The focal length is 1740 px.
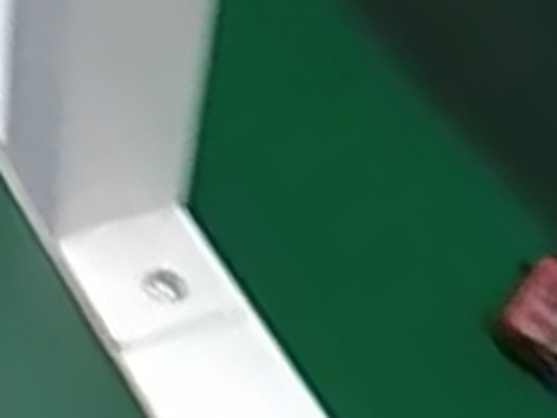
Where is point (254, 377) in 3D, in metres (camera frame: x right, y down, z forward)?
(-0.007, 0.045, 0.466)

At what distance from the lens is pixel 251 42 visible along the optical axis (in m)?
0.70

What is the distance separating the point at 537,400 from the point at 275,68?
0.709 feet

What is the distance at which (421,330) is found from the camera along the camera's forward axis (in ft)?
2.58

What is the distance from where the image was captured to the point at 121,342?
45.1 centimetres

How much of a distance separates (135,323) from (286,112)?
28.2 centimetres

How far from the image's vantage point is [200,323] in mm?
458

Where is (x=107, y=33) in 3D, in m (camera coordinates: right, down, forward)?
(-0.042, -0.043, 0.429)

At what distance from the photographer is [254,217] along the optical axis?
0.75 m

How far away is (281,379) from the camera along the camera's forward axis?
470mm

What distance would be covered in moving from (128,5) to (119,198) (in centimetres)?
6.9

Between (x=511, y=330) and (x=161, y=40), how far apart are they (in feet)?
0.40

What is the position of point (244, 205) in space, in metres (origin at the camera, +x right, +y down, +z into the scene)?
(-0.014, -0.001, 0.746)

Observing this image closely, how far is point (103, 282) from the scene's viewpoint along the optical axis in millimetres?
467

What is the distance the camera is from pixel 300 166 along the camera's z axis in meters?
0.74

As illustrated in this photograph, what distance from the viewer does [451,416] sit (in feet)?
2.66
